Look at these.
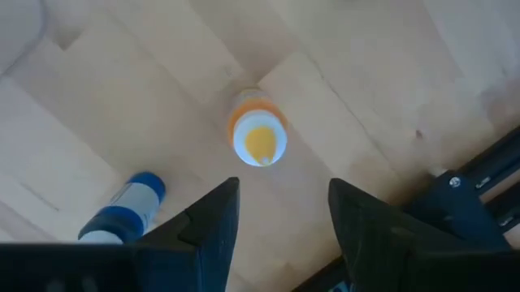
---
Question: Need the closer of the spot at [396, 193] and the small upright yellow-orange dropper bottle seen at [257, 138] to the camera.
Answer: Should be the small upright yellow-orange dropper bottle seen at [257, 138].

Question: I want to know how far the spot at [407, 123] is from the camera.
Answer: About 0.235 metres from the camera.

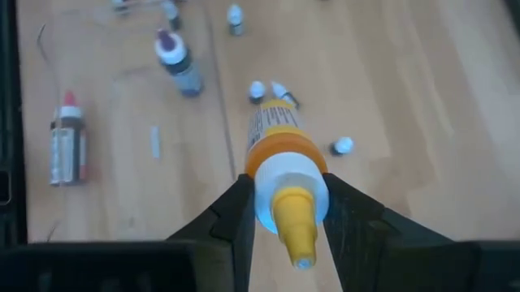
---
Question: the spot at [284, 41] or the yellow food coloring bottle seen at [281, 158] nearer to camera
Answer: That's the yellow food coloring bottle seen at [281, 158].

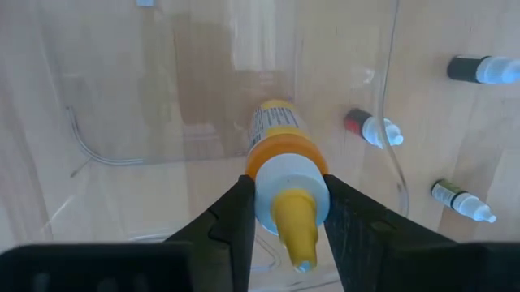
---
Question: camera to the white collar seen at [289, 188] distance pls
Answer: Approximately 0.089 metres.

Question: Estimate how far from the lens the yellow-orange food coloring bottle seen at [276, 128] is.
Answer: It's roughly 0.119 metres from the lens.

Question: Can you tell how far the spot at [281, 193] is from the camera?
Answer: About 0.088 metres.

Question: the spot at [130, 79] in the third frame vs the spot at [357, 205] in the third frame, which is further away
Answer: The spot at [130, 79] in the third frame, by depth.

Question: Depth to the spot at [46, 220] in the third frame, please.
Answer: Around 0.184 metres.

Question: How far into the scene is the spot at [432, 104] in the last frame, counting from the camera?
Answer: The depth is 0.211 metres.

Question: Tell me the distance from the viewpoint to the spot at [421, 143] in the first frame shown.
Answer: Looks like 0.241 metres.

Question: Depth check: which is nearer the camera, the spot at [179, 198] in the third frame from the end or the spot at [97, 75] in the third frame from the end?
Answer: The spot at [97, 75] in the third frame from the end, by the look of it.

